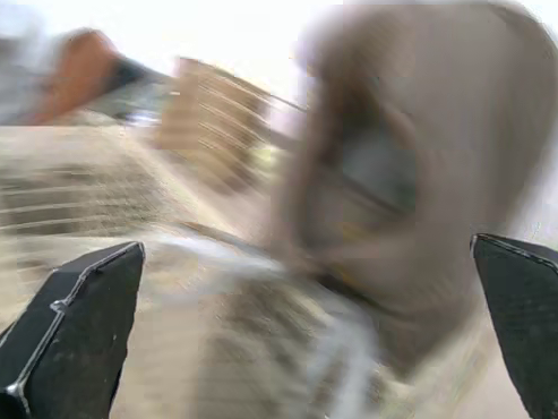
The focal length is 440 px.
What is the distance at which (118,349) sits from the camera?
0.083 metres

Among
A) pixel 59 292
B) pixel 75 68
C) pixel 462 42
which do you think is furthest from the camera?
pixel 75 68

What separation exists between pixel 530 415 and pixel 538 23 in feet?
0.417

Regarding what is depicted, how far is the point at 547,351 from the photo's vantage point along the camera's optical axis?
0.076 meters

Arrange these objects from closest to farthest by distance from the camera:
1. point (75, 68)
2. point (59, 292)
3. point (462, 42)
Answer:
point (59, 292), point (462, 42), point (75, 68)

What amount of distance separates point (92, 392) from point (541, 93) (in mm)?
152

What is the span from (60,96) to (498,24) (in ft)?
2.915

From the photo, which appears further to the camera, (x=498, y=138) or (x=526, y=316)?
(x=498, y=138)

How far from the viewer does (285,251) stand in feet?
0.556

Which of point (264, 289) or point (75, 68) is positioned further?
point (75, 68)

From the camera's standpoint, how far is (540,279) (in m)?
0.078

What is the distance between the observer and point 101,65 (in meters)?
0.856

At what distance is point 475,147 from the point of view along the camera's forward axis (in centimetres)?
13.8

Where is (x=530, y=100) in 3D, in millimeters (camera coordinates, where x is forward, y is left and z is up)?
(141, -80, 35)

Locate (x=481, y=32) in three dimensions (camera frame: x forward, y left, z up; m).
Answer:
(0.139, -0.064, 0.056)

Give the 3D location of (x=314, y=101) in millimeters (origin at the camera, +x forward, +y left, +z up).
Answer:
(161, -12, 39)

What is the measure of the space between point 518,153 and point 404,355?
79 mm

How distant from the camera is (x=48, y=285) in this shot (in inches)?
2.85

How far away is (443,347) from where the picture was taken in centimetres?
16.2

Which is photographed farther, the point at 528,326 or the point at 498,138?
the point at 498,138

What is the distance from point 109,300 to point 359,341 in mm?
98

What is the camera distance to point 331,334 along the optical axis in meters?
0.153

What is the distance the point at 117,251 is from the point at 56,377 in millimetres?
32
